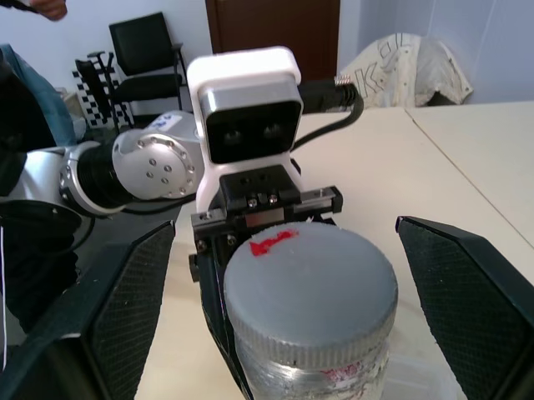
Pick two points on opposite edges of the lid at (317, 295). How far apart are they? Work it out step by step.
Real size ≈ 4.8 cm
Endpoints: (224, 295), (396, 295)
Size in the image = 396 - 224 = 172 px
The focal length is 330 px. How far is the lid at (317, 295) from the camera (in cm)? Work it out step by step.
Distance = focal length * real size / size in the image = 330 * 4.8 / 172 = 9.2 cm
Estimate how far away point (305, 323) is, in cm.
8.1
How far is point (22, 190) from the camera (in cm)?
26.0
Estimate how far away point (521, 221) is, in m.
0.402
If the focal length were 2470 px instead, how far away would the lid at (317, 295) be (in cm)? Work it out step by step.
Distance = focal length * real size / size in the image = 2470 * 4.8 / 172 = 68.9 cm
